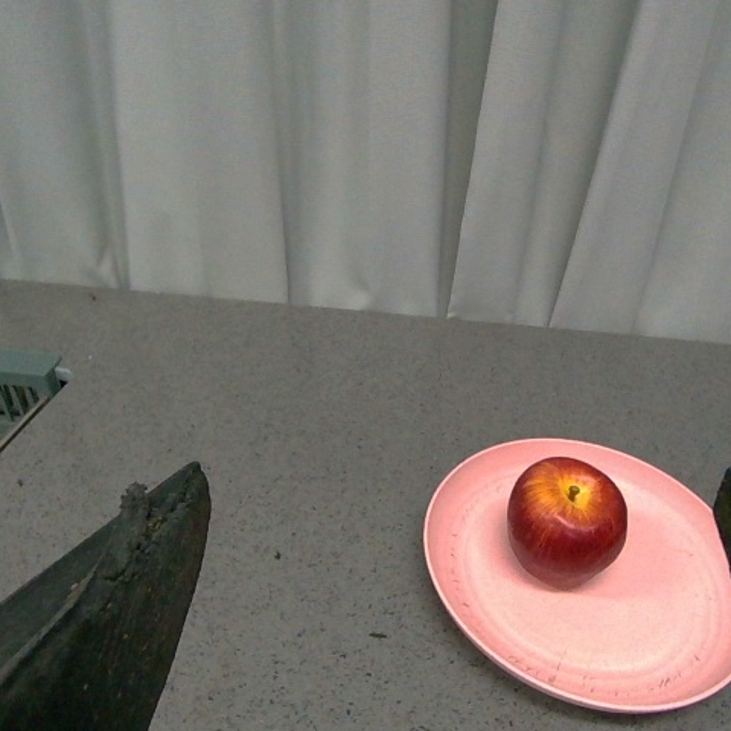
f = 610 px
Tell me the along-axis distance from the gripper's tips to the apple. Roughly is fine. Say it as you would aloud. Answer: nine inches
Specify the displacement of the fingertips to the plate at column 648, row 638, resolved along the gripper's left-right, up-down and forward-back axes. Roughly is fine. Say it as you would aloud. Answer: six inches right, eleven inches down, seven inches forward
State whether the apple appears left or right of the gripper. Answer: right
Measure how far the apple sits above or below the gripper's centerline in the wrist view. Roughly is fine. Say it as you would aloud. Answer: eight inches down
